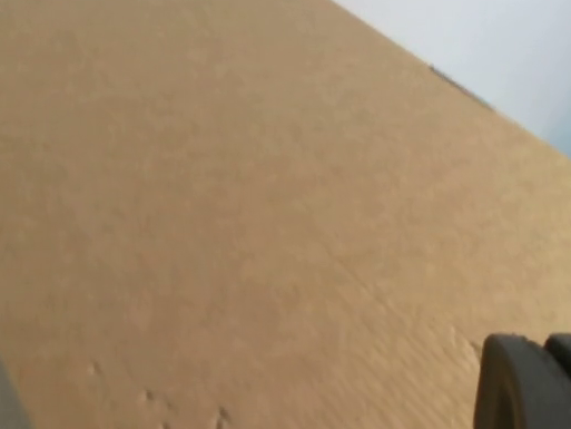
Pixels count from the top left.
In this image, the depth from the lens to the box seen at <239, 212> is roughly 0.27 meters.
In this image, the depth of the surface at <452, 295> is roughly 0.26 meters.
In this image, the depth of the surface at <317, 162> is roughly 0.31 meters.
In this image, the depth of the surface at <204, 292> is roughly 0.23 meters.
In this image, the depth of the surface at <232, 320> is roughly 0.23 meters.
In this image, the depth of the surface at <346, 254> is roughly 0.26 meters.
